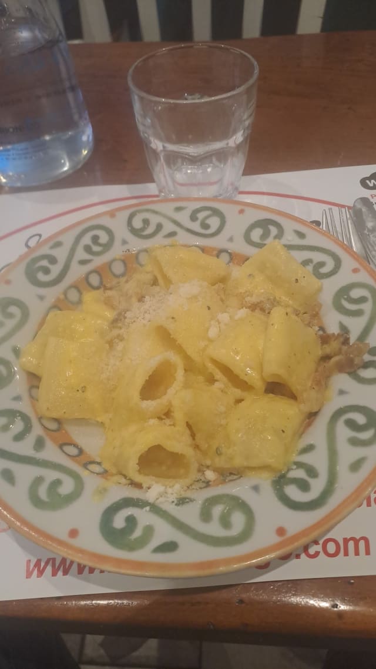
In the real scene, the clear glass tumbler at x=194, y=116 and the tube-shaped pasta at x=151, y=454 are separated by 9 in, point to point.
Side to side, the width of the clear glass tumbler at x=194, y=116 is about 3 in.
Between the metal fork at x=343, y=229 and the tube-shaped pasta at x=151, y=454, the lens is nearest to the tube-shaped pasta.
